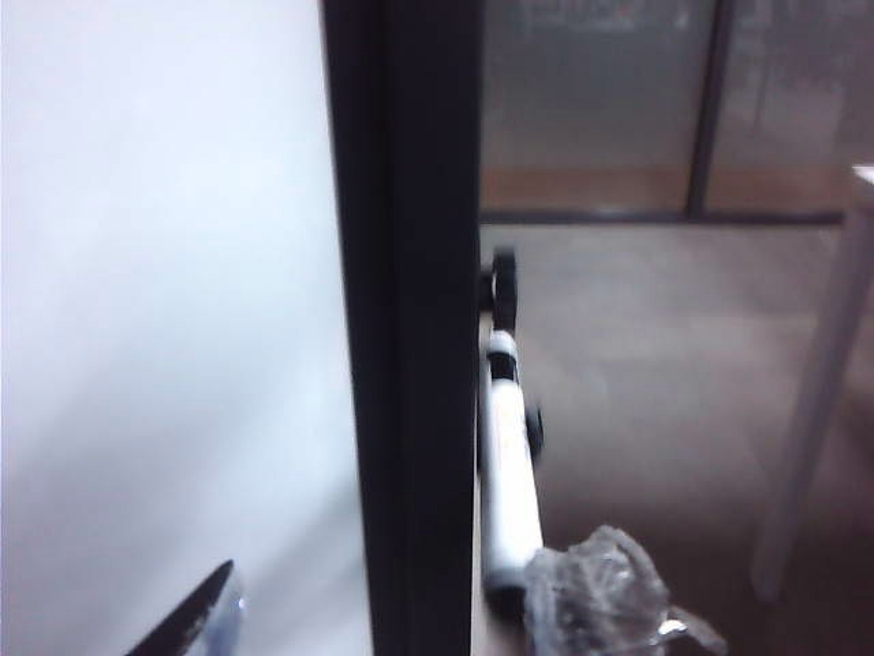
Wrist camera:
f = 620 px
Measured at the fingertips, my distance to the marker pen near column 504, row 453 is 8.9 cm.
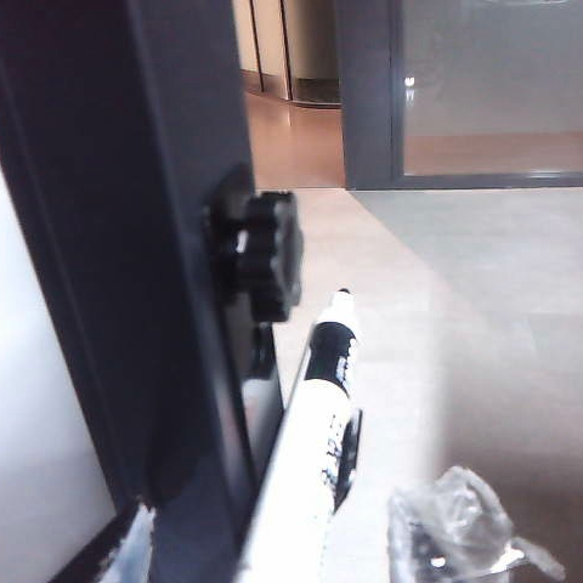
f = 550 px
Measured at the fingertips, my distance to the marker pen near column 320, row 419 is 2.6 cm.
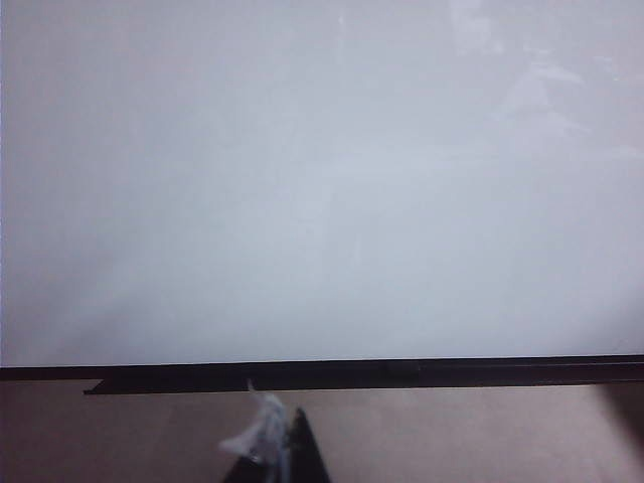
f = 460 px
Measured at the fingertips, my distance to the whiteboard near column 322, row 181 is 32.5 cm.
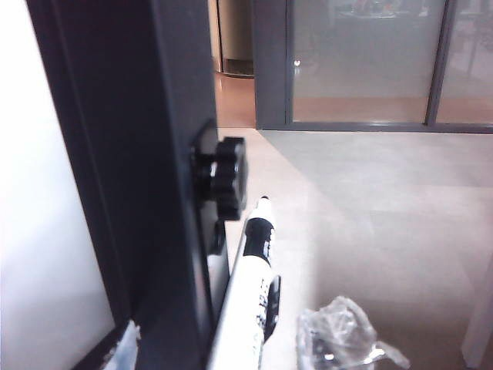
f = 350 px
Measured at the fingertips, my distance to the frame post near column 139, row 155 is 5.0 cm.
